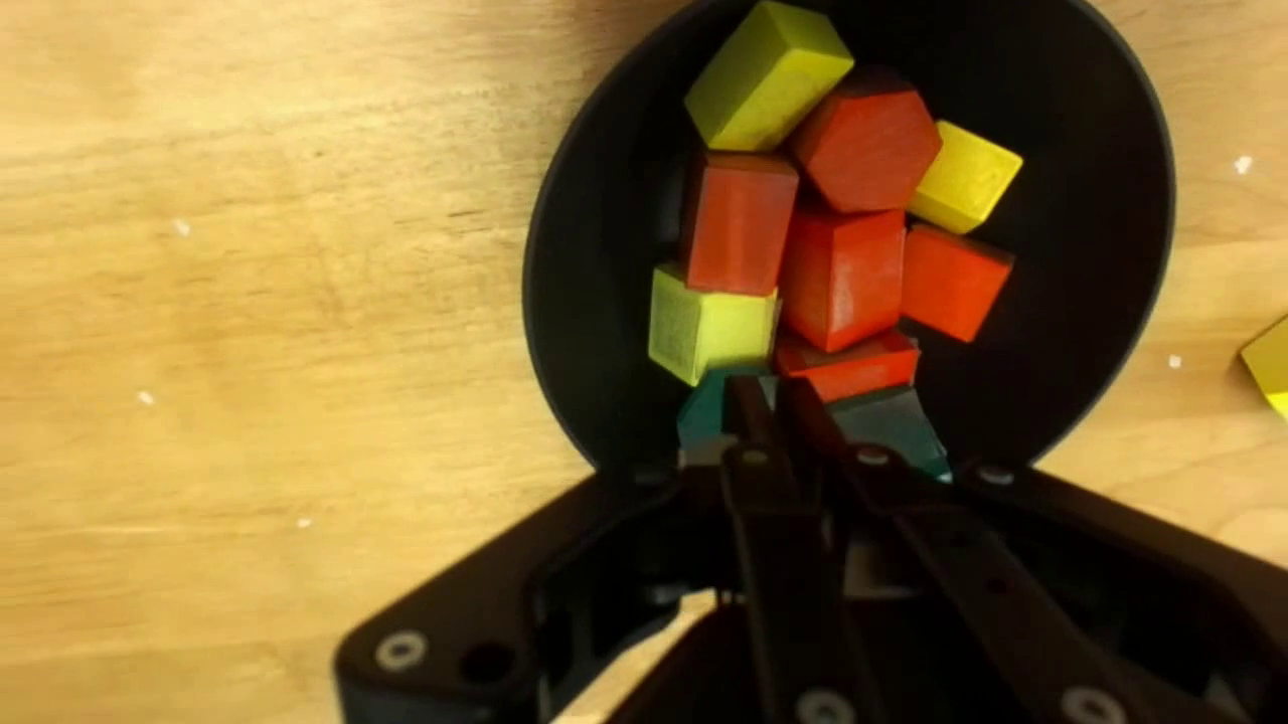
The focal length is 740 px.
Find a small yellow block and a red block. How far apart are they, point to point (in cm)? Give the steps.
Small yellow block: pixel (972, 172), depth ~ 21.9 cm
Red block: pixel (842, 257), depth ~ 21.8 cm
Offset in the image plane ~ 4.7 cm
Depth offset = 21.9 - 21.8 = 0.1 cm
Distance = sqrt(offset in the image plane**2 + depth offset**2) = sqrt(4.7**2 + 0.1**2) = 4.7 cm
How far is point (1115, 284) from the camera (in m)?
0.214
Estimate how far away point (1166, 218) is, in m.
0.192
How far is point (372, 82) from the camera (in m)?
0.225
